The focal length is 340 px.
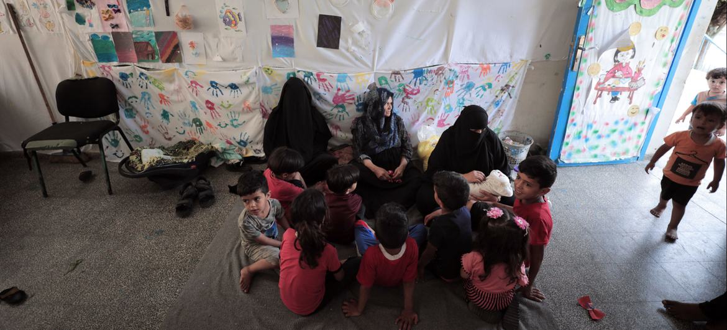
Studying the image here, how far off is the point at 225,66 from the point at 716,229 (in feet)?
13.6

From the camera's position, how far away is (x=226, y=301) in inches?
71.9

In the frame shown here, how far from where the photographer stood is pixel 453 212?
1.74m

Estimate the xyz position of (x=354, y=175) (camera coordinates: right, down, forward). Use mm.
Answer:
(-54, 66, 2023)

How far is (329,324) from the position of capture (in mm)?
1687

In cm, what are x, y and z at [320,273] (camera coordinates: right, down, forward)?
(-20, 51, 157)

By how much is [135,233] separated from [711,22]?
24.4 ft

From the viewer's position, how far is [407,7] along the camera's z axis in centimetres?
281

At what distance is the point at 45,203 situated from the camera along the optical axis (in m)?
2.70

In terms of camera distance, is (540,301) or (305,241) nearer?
(305,241)

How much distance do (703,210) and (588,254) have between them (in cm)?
137

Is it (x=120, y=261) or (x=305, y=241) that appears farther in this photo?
(x=120, y=261)

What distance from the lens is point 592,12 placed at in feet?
9.12

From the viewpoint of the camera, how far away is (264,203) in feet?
6.11

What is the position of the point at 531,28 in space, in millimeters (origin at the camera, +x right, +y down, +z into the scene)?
(1514, -1223, 3021)

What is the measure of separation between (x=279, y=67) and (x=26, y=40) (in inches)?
90.0

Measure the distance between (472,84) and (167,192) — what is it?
9.47 feet

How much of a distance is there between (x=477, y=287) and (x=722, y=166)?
1820 mm

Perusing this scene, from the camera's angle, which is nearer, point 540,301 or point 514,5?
point 540,301

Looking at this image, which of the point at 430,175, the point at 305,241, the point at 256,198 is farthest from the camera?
the point at 430,175

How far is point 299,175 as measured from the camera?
102 inches

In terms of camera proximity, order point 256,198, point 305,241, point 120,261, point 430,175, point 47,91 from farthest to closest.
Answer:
point 47,91 > point 430,175 > point 120,261 > point 256,198 > point 305,241

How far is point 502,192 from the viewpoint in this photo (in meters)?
2.24
